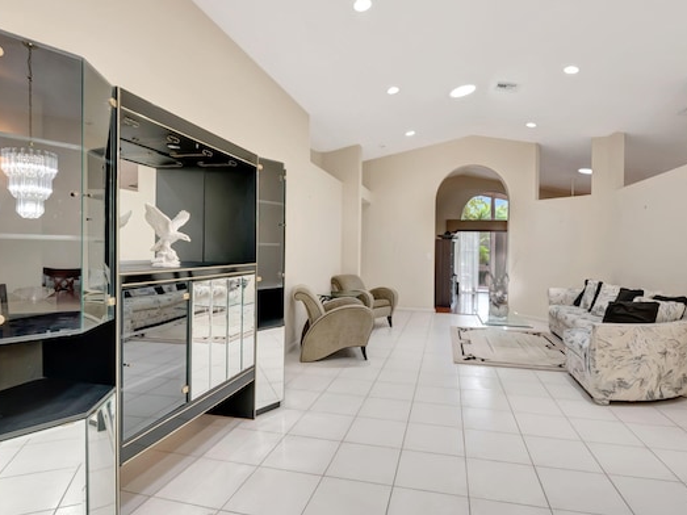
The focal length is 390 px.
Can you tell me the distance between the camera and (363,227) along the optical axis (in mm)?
8834

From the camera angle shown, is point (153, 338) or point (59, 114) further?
point (153, 338)

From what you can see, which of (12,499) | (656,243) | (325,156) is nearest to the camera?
(12,499)

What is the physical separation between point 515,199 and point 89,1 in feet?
24.5

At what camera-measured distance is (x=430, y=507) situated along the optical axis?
2053 millimetres

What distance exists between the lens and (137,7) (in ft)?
7.96

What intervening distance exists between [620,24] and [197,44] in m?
3.69

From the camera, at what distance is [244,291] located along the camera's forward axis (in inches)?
115

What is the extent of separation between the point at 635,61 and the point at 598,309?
322 cm

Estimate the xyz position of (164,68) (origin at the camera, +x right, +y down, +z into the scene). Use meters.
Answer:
(-1.22, -1.30, 2.68)

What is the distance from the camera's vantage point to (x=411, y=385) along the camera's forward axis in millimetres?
3937

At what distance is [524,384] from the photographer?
397 cm

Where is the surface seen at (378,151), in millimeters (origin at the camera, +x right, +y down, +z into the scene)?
(758, -2218, 8012)

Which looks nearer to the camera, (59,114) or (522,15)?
(59,114)

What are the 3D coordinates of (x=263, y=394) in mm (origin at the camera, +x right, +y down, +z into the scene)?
(-648, 1121, 3218)

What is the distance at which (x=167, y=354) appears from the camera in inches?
87.7

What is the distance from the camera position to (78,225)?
5.27ft

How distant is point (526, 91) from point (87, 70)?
5.20 meters

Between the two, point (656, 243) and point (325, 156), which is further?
point (325, 156)

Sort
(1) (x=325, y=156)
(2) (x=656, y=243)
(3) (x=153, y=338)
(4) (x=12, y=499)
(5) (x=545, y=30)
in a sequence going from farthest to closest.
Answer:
(1) (x=325, y=156), (2) (x=656, y=243), (5) (x=545, y=30), (3) (x=153, y=338), (4) (x=12, y=499)

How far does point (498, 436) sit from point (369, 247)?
6.17 m

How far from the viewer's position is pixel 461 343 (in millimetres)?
5668

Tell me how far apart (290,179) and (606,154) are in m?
5.24
